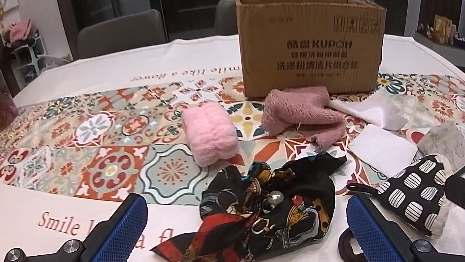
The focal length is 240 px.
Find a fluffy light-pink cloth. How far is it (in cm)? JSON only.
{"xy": [288, 108], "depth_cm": 29.7}
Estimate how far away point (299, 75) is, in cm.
36.4
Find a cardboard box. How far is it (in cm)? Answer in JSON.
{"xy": [318, 40], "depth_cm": 32.9}
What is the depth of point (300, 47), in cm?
33.6
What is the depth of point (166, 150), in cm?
31.1
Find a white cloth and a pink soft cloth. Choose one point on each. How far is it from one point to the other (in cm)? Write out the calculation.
White cloth: at (377, 147), depth ≈ 27.7 cm
Pink soft cloth: at (211, 131), depth ≈ 26.6 cm
Offset in the image plane ≈ 20.8 cm
Depth offset = 27.7 - 26.6 = 1.1 cm
Total distance = √(offset in the image plane² + depth offset²) = √(20.8² + 1.1²) = 20.8 cm
